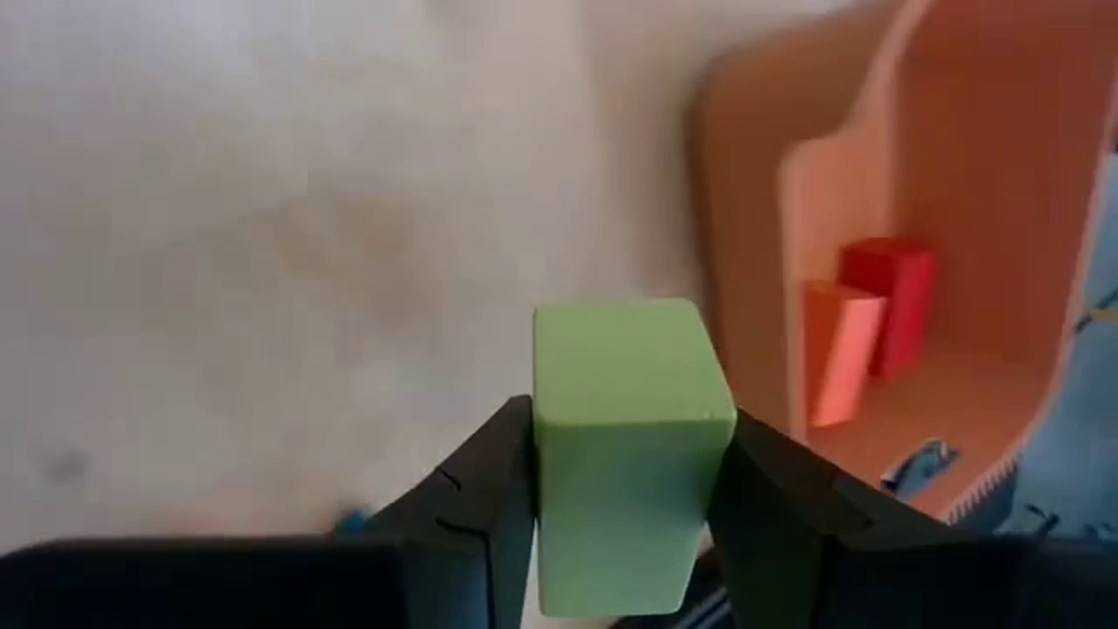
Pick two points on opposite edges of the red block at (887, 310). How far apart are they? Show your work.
Physical size ≈ 6.9 cm
Edge pixels: (887, 238), (887, 376)
Apparent size = 376 − 238 = 138 px
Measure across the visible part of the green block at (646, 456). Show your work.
Physical size ≈ 2.8 cm
Edge pixels: (539, 461), (724, 454)
Apparent size = √((724 − 539)² + (461 − 454)²) = 185 px
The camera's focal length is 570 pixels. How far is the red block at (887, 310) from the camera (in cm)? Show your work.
Depth = focal length × physical size / apparent size = 570 × 6.9 / 138 = 28.5 cm
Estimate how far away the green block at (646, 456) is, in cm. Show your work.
Depth = focal length × physical size / apparent size = 570 × 2.8 / 185 = 8.6 cm
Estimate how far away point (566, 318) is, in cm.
10.0
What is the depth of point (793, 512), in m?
0.07
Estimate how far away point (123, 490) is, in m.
0.15
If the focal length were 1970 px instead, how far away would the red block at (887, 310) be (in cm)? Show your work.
Depth = focal length × physical size / apparent size = 1970 × 6.9 / 138 = 98.5 cm
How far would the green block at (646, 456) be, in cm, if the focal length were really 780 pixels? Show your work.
Depth = focal length × physical size / apparent size = 780 × 2.8 / 185 = 11.8 cm
